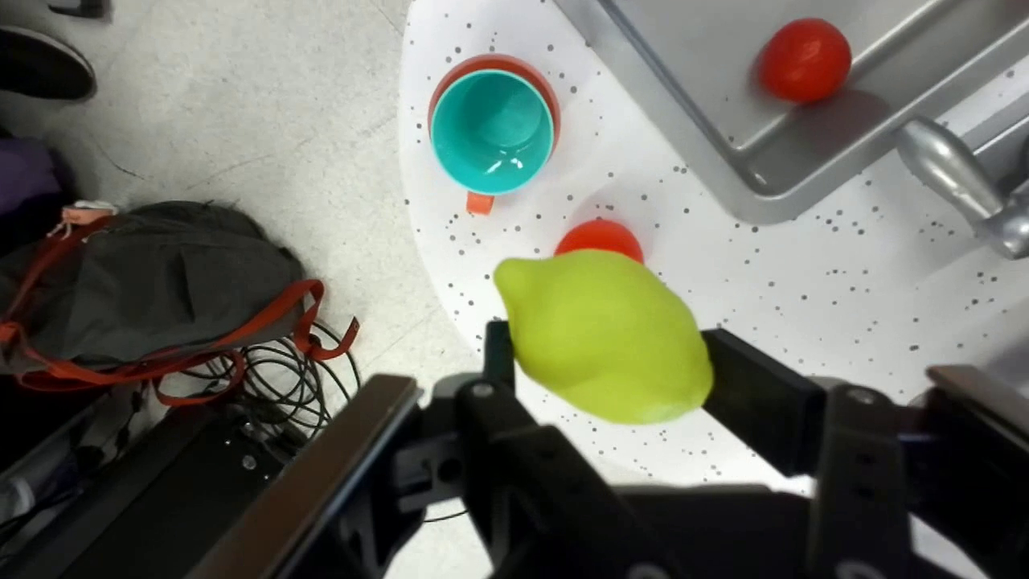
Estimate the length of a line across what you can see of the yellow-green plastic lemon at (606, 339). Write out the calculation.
Physical span: about 4.7 cm
Endpoints: (582, 250), (630, 423)
Apparent span = sqrt((630 - 582)^2 + (423 - 250)^2) = 180 px
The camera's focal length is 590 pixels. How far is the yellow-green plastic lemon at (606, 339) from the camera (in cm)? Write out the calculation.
Distance from the camera = focal length * physical span / apparent span = 590 * 4.7 / 180 = 15.4 cm
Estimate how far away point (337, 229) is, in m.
0.930
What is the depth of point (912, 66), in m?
0.286
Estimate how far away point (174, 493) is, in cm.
90.4
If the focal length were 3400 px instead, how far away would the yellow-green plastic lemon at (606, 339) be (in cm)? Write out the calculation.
Distance from the camera = focal length * physical span / apparent span = 3400 * 4.7 / 180 = 88.8 cm
